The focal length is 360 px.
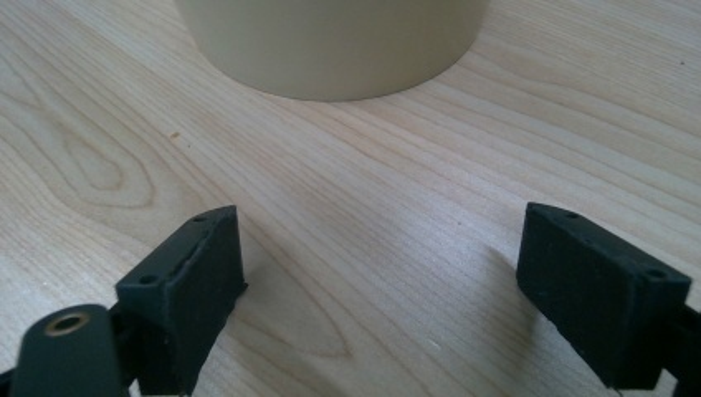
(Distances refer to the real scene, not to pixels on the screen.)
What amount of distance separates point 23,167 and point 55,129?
0.055 feet

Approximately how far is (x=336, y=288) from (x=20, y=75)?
15.2cm

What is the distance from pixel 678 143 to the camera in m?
0.126

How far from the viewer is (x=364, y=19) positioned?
10.7 centimetres

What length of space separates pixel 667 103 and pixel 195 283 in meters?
0.172

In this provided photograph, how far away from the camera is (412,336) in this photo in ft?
0.311

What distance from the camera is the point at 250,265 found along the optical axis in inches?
4.10

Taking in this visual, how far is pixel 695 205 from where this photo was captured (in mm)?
114

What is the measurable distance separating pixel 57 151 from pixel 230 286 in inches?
3.49

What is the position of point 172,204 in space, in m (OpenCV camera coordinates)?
(-0.056, 0.002, 0.114)

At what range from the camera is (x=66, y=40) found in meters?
0.152

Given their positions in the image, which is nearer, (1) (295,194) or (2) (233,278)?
(2) (233,278)

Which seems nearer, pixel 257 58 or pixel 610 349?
pixel 610 349

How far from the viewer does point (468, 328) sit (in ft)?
0.314

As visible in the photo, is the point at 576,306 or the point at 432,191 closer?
the point at 576,306

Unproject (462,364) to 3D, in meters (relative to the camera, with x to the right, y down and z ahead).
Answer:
(0.029, 0.043, 0.091)

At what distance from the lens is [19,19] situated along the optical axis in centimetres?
15.8
